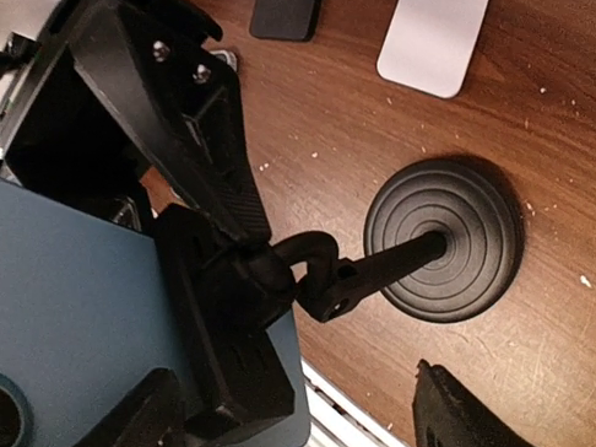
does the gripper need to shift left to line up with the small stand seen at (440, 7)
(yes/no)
no
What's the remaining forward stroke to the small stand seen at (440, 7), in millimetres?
229 millimetres
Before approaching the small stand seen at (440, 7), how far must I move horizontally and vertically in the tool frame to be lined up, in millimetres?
104 millimetres right and 83 millimetres up
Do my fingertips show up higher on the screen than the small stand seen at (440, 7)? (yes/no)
no
